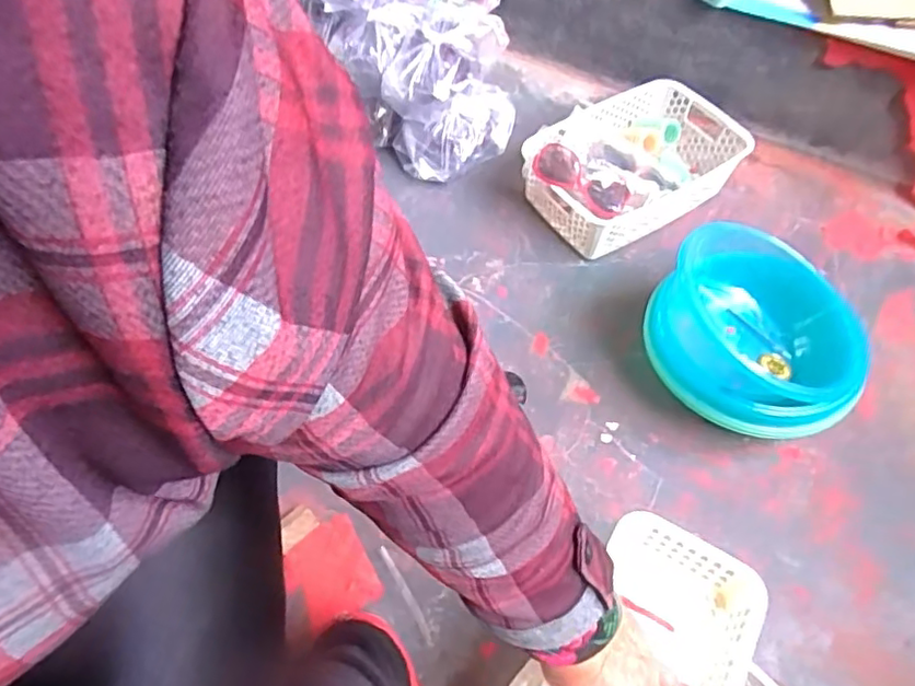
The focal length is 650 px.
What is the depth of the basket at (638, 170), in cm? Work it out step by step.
Endpoints: (538, 214), (718, 107)
Physical size ≈ 30.5 cm
Apparent size = √((718 − 538)² + (214 − 107)²) = 209 px
Distance = focal length × physical size ÷ apparent size = 650 × 30.5 ÷ 209 = 94.9 cm
